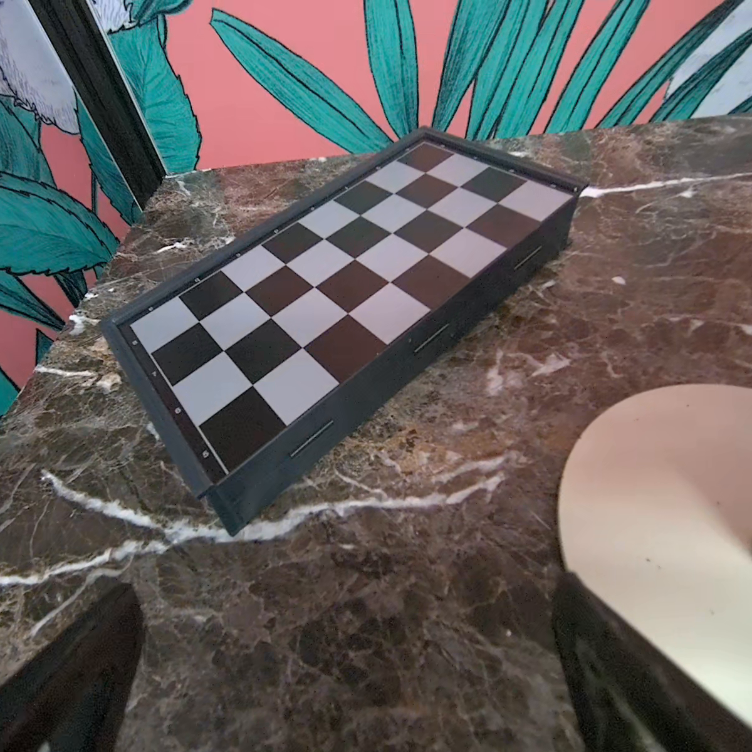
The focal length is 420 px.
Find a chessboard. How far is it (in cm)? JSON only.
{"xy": [247, 346], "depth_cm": 19.9}
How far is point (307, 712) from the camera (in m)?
0.141
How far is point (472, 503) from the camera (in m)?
0.174
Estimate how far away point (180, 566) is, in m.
0.178
